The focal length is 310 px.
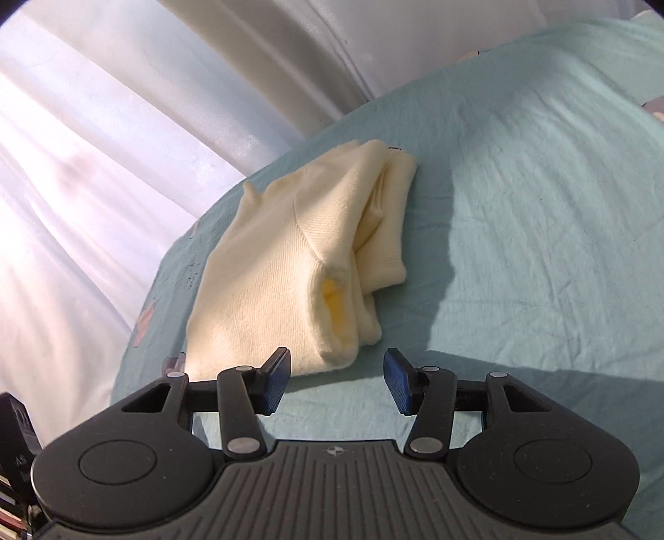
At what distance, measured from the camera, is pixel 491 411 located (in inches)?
2.60

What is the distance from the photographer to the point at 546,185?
0.15m

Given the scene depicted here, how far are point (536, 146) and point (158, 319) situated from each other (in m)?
0.61

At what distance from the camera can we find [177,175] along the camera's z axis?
651mm

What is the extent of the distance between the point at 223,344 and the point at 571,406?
0.22 meters

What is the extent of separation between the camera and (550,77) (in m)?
0.19

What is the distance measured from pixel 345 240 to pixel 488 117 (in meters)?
0.18

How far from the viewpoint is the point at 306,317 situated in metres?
0.17

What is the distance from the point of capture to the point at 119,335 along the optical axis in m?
0.69

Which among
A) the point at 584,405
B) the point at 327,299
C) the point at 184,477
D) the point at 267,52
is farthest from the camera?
the point at 267,52

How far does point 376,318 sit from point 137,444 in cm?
15.3

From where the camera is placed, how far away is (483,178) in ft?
0.62

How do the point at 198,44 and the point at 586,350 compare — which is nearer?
the point at 586,350

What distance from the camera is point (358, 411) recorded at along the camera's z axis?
162 mm

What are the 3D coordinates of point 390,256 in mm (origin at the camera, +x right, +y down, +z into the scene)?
(33, -16, 189)

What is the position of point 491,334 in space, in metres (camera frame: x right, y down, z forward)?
(0.075, 0.025, 0.135)

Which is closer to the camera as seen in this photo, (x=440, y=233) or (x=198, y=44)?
(x=440, y=233)

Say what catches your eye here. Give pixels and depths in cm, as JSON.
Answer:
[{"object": "sheet", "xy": [477, 258], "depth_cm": 16.3}, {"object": "denser cream drape", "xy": [266, 46], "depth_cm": 38.6}]
